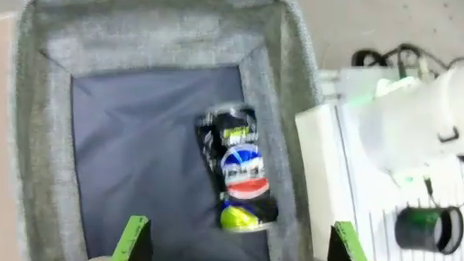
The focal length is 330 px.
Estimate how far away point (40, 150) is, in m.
0.230
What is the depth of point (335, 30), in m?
1.283
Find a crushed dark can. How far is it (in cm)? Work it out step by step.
Position in the image: (227, 130)
Edges: (221, 105), (251, 231)
Size in pixels = √((251 − 221)² + (231 − 105)²) = 130 px
True size ≈ 10.2 cm
Depth = focal length × true size ÷ size in pixels = 330 × 10.2 ÷ 130 = 25.9 cm
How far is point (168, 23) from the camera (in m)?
0.276
